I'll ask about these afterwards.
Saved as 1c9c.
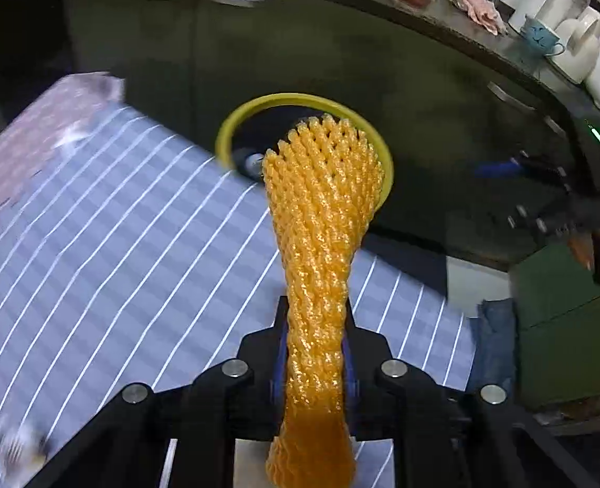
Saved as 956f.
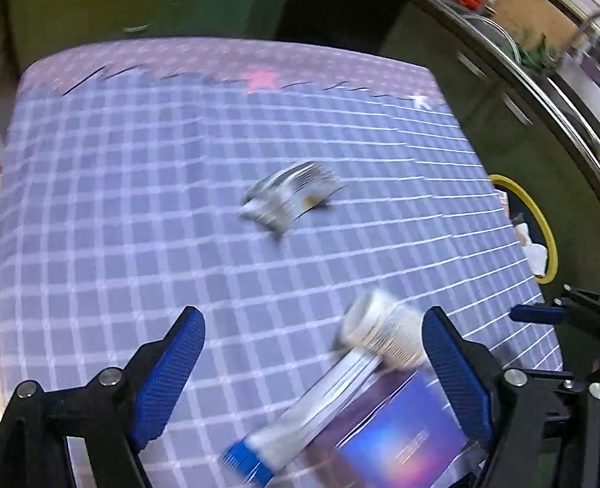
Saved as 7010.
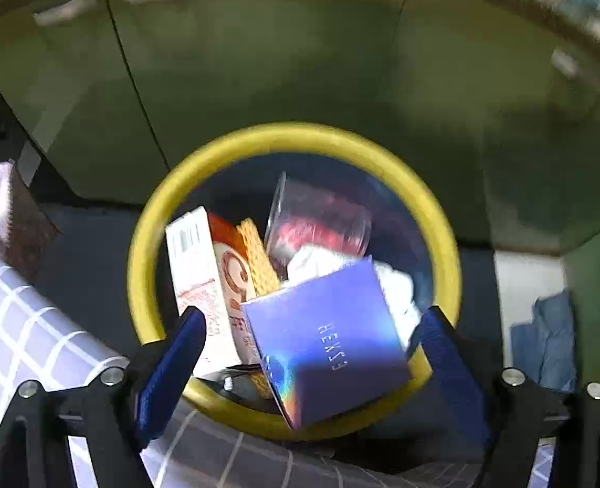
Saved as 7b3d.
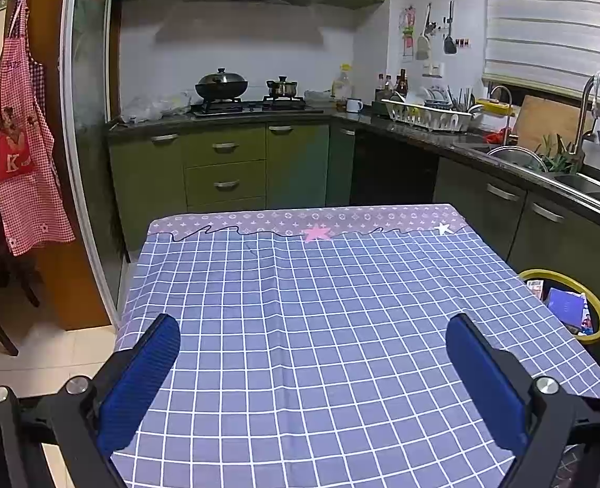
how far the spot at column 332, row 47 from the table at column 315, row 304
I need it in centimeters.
230
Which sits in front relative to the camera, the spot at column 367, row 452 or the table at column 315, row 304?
spot at column 367, row 452
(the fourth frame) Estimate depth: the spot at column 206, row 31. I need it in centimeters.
173
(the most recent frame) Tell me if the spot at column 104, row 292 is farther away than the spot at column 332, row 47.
no
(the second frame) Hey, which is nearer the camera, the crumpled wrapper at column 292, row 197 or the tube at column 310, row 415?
tube
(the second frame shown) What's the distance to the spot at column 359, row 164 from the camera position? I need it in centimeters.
35
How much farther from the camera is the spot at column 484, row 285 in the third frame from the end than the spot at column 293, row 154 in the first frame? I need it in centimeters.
20
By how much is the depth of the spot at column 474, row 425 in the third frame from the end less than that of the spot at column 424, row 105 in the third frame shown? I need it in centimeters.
37
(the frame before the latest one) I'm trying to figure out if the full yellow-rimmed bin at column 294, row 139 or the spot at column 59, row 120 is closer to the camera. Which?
full yellow-rimmed bin at column 294, row 139
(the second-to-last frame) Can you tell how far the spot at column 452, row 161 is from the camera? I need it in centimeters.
55
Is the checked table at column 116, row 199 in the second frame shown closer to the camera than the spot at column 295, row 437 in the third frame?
no
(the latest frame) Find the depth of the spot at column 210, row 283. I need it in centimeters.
45
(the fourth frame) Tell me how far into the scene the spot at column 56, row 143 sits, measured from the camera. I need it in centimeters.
83
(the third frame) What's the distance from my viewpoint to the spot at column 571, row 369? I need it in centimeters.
77
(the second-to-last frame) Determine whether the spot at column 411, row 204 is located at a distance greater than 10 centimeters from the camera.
yes
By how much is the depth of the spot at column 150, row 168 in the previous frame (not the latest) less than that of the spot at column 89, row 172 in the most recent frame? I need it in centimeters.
43
